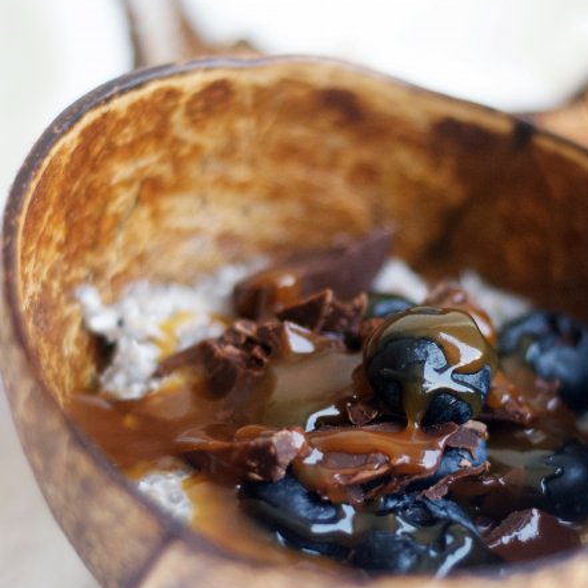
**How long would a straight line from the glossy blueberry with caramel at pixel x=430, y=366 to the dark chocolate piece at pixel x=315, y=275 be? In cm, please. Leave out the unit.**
4.5

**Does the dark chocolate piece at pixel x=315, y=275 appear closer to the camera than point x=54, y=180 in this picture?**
no

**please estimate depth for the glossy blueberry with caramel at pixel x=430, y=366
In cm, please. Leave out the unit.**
21.0

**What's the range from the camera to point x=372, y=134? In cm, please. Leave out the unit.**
25.7

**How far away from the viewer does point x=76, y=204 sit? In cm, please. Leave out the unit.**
22.6

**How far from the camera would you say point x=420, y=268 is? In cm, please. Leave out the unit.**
27.1

